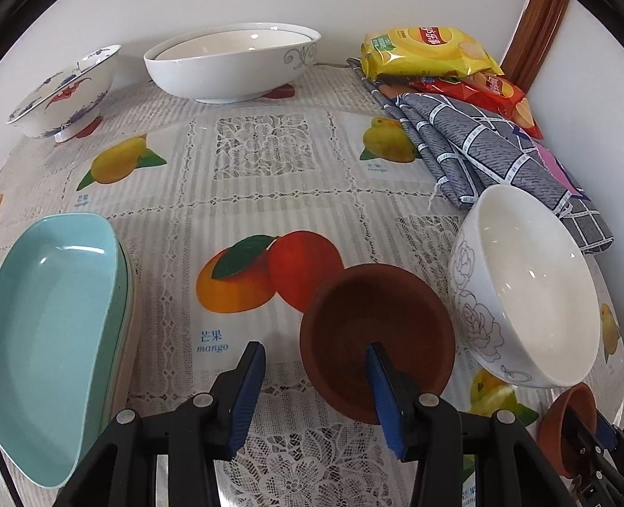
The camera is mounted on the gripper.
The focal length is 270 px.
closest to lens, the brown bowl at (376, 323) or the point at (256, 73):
The brown bowl at (376, 323).
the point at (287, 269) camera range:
15.1 centimetres.
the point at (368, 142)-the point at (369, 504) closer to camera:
The point at (369, 504).
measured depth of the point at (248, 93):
22.6 centimetres.
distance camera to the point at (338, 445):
10.5 centimetres.
